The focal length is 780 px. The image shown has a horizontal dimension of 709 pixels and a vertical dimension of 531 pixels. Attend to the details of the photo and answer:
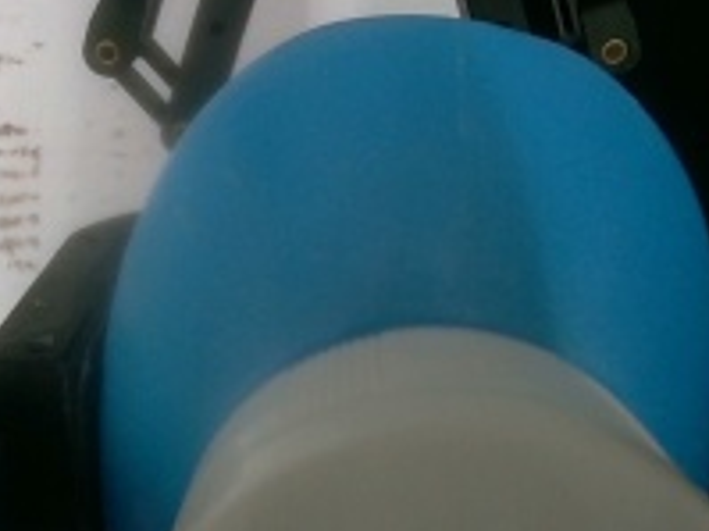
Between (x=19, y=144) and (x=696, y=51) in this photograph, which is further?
(x=696, y=51)

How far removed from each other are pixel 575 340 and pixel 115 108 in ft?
1.08

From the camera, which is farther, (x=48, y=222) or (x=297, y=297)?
(x=48, y=222)

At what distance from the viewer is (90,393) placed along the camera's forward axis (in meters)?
0.08

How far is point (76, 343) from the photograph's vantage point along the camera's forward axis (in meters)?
0.08

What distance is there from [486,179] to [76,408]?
46 millimetres

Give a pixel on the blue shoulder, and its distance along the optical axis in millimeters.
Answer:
(422,254), 72 millimeters

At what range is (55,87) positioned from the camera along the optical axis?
35.8 centimetres

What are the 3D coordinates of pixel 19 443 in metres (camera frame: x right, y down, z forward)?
(-0.033, 0.018, 0.075)

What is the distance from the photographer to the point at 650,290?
0.258 feet

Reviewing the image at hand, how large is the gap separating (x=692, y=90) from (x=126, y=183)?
1.061ft

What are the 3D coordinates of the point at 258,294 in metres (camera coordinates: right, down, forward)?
(-0.009, 0.003, 0.072)

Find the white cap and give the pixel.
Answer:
(457, 500)

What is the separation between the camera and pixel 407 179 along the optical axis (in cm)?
7.4

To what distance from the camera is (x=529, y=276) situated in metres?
0.07

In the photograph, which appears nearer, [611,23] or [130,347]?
[130,347]

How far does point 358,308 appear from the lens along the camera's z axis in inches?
2.75

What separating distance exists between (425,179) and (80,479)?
4.5 centimetres

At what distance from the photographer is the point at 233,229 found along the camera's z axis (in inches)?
2.91
